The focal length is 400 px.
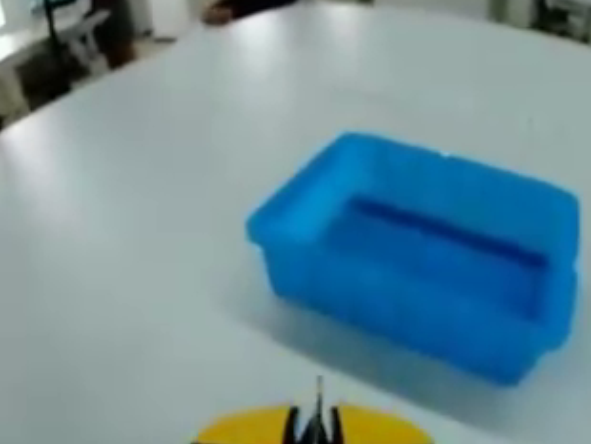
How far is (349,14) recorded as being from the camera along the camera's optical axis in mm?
880

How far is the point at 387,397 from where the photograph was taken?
18.4 cm

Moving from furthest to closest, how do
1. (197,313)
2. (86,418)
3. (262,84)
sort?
(262,84) → (197,313) → (86,418)

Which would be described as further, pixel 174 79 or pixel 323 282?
pixel 174 79

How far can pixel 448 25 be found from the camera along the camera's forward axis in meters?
0.766

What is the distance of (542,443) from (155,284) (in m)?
0.248

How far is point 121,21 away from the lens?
2.037 metres

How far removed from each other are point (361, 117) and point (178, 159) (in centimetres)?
19.7

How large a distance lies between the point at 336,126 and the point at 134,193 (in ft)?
0.693

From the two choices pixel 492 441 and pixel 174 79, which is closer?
pixel 492 441

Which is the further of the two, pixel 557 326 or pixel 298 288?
pixel 298 288

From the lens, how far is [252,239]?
0.213m

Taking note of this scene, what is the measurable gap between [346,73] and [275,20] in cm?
46.3

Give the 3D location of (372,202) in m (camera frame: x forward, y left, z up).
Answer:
(0.293, -0.056, 0.014)

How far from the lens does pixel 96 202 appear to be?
1.116ft

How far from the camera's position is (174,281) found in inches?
10.23

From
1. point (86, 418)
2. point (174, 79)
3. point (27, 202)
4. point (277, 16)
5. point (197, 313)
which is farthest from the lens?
point (277, 16)

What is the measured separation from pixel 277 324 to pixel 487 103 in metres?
0.377

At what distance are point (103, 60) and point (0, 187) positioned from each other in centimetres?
215.6

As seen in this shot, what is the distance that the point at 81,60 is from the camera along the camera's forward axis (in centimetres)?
185.9

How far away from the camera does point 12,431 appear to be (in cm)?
17.0

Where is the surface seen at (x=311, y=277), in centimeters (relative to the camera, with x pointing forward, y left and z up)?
(21.1, -0.8, -2.9)

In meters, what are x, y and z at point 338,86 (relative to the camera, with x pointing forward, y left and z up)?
(0.497, -0.054, 0.173)
